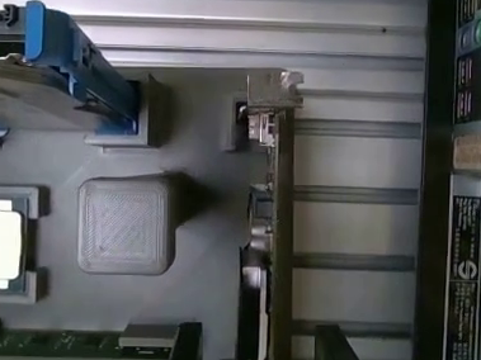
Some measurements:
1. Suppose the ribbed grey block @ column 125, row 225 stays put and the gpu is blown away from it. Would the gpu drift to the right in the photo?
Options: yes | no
yes
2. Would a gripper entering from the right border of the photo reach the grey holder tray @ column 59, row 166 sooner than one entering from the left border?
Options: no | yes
no
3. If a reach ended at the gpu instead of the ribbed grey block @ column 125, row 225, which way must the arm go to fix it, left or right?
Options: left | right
left
